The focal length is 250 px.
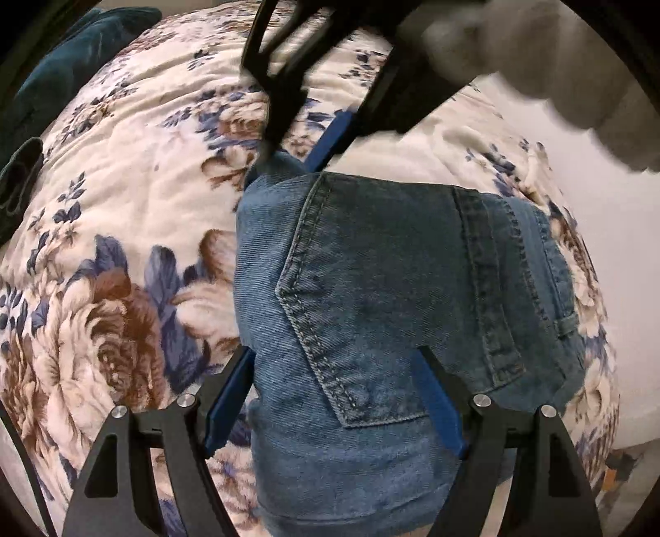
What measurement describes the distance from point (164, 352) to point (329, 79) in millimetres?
342

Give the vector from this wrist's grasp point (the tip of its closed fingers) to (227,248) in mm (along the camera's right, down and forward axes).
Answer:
(-68, -55, 24)

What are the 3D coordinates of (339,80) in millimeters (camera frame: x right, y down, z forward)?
(10, -258, 254)

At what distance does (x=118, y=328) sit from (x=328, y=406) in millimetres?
146

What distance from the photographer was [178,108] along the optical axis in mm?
196

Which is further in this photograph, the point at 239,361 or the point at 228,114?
the point at 228,114

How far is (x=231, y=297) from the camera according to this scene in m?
0.14

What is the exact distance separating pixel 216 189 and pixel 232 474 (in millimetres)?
195

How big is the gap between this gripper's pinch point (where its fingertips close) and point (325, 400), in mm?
40

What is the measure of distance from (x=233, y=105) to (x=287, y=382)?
0.26m

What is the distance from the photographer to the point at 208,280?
0.15 m

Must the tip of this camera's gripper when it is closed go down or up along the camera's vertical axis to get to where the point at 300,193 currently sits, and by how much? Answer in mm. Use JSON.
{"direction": "up", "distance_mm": 75}

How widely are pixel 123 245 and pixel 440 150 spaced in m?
0.31

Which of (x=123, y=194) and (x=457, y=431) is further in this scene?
(x=123, y=194)

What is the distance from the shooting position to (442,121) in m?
0.25

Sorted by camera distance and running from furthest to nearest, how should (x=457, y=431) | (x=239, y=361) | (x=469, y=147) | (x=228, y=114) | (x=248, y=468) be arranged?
1. (x=469, y=147)
2. (x=228, y=114)
3. (x=248, y=468)
4. (x=239, y=361)
5. (x=457, y=431)

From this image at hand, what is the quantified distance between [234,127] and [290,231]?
0.533ft

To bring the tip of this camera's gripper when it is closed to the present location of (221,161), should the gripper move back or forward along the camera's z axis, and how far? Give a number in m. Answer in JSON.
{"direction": "forward", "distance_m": 0.045}

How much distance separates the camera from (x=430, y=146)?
0.23 metres

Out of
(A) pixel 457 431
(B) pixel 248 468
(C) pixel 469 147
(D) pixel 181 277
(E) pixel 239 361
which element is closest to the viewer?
(A) pixel 457 431

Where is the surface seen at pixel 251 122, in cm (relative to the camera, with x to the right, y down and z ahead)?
(-7.5, -14.8, 19.6)

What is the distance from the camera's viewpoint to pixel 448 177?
8.58 inches

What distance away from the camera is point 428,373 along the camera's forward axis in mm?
88

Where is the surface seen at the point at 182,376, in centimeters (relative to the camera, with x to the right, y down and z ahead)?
(-8.9, 5.8, 12.5)

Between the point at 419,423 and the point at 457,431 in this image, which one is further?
the point at 419,423

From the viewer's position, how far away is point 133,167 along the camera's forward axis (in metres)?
0.17

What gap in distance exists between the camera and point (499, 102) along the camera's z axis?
1.231 ft
